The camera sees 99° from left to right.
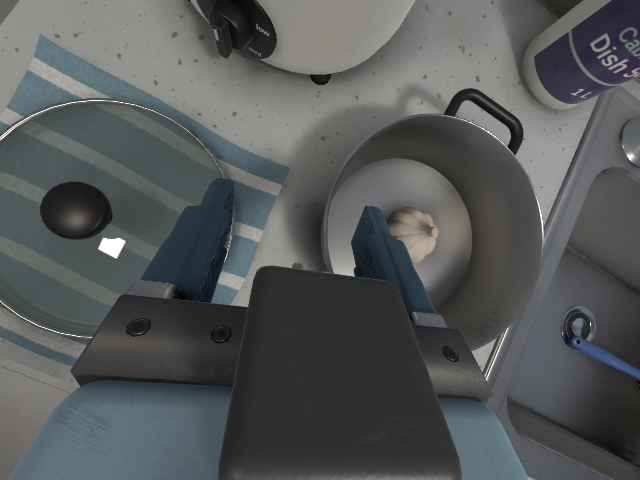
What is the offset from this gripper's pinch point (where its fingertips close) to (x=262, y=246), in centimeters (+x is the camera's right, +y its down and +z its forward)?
(-4.4, 2.1, 11.5)

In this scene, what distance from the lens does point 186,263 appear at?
9.1 centimetres

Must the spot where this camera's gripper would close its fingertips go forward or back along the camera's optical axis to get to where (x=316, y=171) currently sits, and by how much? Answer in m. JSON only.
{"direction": "forward", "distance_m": 0.127}

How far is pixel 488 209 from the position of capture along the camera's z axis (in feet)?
0.942

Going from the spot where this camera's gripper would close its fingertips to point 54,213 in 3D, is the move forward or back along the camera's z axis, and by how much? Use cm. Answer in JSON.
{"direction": "forward", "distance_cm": 3.2}

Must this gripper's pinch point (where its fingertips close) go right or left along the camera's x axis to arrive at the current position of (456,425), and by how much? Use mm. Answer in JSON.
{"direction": "right", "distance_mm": 43}

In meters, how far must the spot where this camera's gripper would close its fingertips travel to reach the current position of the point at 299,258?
0.126

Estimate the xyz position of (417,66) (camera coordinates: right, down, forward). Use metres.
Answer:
(0.110, -0.196, 0.311)

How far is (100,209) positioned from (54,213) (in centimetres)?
2.7

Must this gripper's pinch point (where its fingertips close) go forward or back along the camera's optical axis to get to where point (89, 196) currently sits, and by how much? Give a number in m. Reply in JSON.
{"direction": "forward", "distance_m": 0.038}

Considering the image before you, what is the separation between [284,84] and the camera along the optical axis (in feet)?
0.923

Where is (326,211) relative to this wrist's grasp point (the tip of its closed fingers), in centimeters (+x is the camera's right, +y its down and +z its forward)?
(1.8, -0.7, 5.0)

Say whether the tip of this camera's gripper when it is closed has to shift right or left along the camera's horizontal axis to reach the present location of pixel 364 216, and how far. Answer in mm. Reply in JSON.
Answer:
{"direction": "right", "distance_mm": 37}

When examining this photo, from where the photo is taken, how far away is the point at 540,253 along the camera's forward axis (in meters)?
0.243

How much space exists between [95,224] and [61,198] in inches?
1.05

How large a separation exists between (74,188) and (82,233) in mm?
32

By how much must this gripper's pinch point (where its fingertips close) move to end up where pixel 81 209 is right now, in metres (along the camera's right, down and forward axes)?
(-0.154, -0.007, 0.035)

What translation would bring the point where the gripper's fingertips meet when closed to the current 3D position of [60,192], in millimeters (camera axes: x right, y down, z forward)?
(-167, -18, 34)

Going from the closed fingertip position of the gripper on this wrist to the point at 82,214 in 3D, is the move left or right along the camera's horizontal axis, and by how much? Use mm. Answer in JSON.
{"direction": "left", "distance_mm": 153}

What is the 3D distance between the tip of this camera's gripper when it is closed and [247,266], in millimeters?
130
